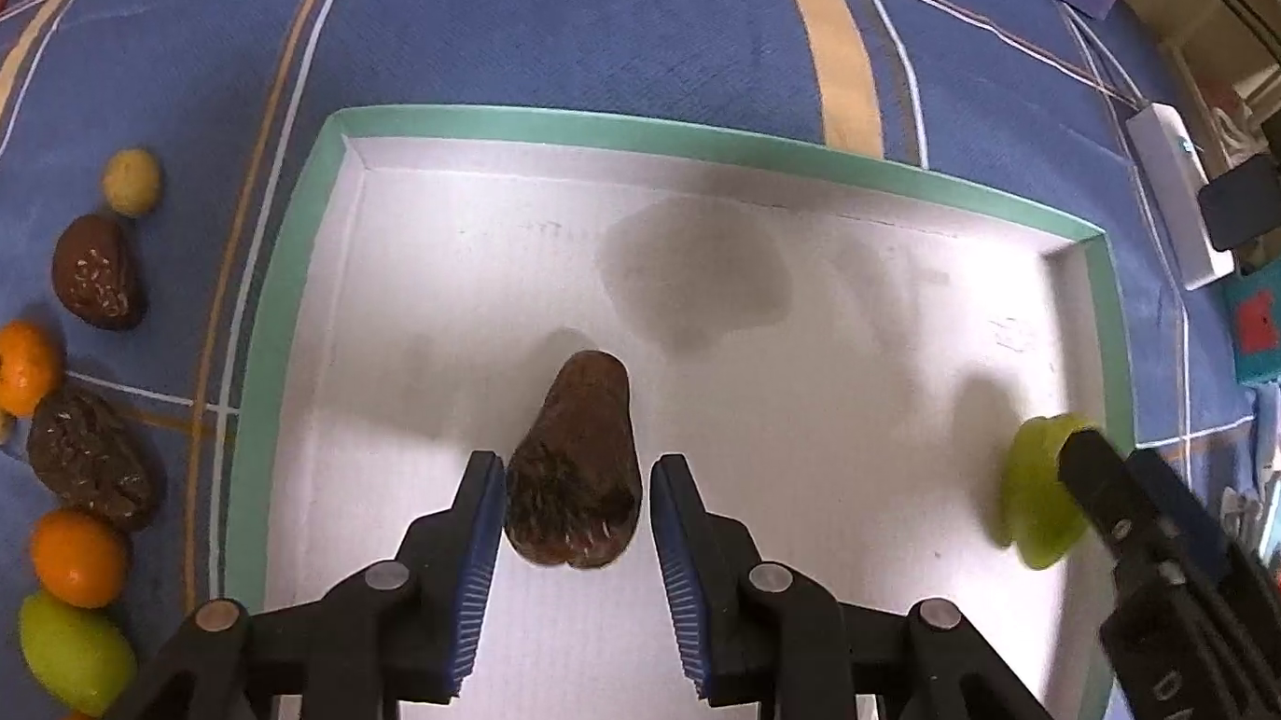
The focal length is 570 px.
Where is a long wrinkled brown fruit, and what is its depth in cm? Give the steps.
Pixel: (574, 470)
Edges: (512, 456), (637, 461)
Apparent span = sqrt((637 - 512)^2 + (461 - 456)^2) = 125 px
True span: about 2.8 cm
Depth = focal length * true span / apparent span = 570 * 2.8 / 125 = 12.8 cm
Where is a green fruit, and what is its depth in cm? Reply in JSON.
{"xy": [1040, 517], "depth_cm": 12.1}
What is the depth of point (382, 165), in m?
0.169
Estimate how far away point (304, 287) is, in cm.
14.8
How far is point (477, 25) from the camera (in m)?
0.191
